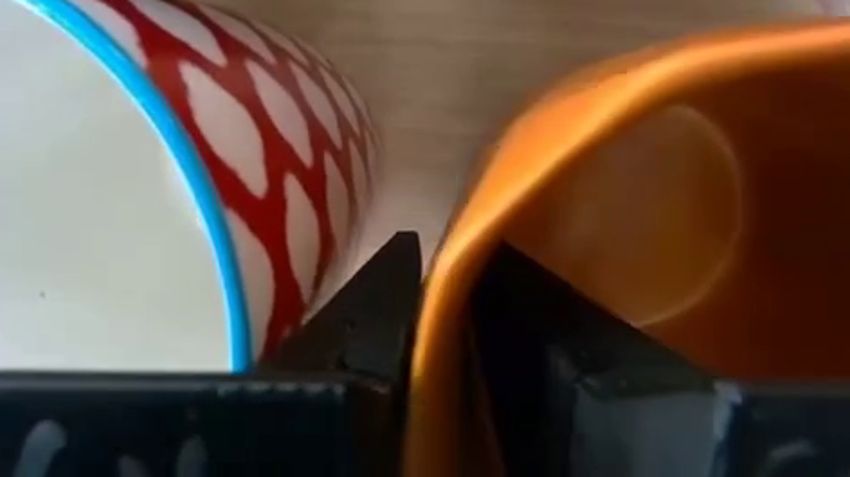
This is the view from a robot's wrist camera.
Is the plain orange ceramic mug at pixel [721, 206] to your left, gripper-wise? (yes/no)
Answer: No.
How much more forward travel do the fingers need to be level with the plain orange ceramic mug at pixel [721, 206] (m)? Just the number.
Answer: 0.029
